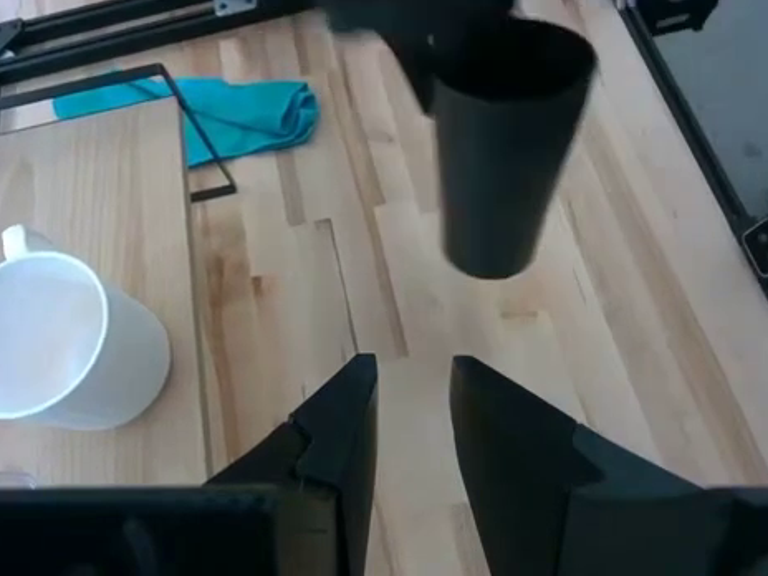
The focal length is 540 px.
In real life, the black cup at (x=517, y=63) is about 6 inches long.
